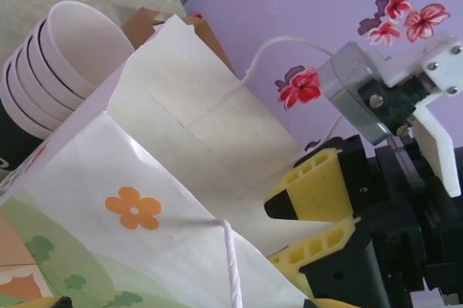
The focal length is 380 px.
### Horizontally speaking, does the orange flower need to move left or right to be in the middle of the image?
right

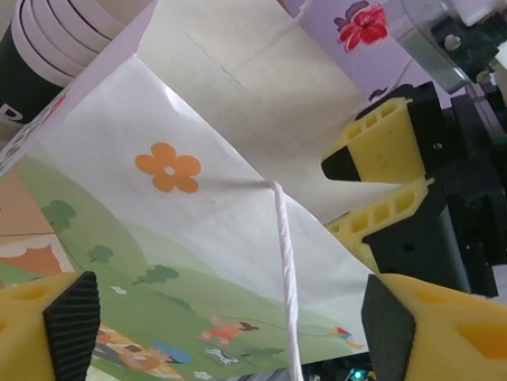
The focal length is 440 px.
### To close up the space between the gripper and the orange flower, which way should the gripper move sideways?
left

